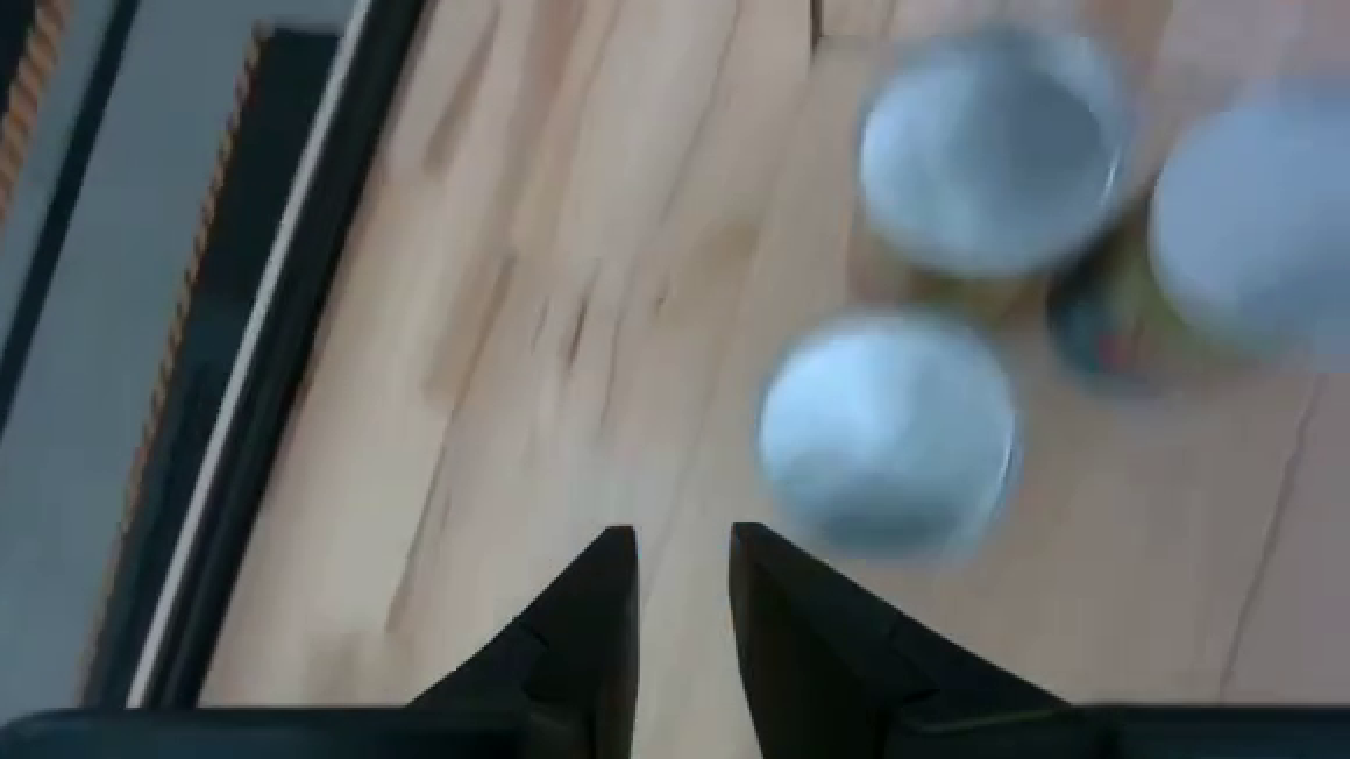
Q: Which way, left or right, should you tell someone standing behind the camera and facing the same way to turn so the silvery-lidded can at <995, 129> is straight ahead?
A: right
Q: To bring the silvery-lidded can at <995, 129> to the middle of the view, should the viewport pan left or right?
A: right
